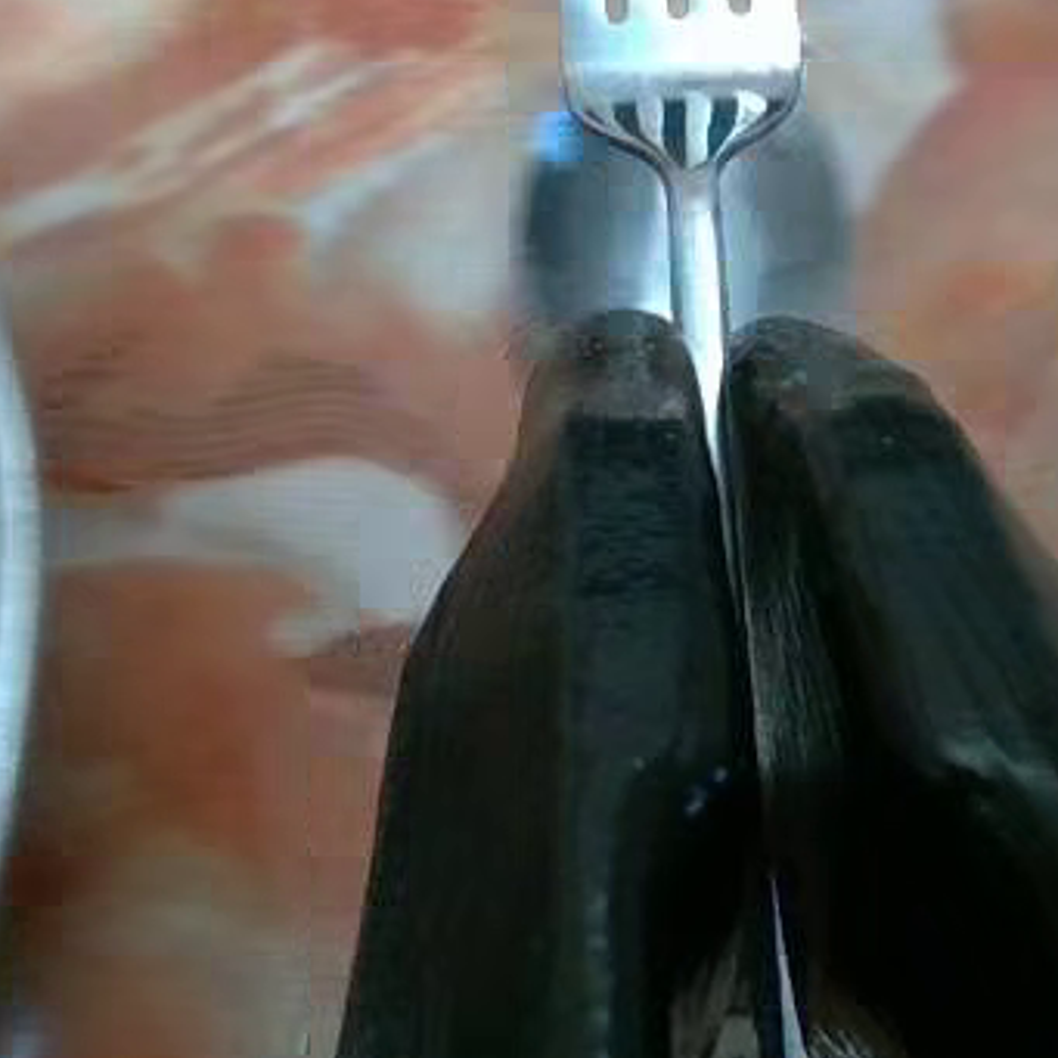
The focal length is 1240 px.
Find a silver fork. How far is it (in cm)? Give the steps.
Position in the image: (690, 85)
Edge pixels: (566, 75), (798, 55)
Apparent size = √((798 − 566)² + (75 − 55)²) = 233 px
Real size ≈ 2.6 cm
Depth = focal length × real size ÷ apparent size = 1240 × 2.6 ÷ 233 = 13.8 cm
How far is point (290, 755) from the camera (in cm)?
12.5
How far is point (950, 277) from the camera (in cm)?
14.7
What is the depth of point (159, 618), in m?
0.135
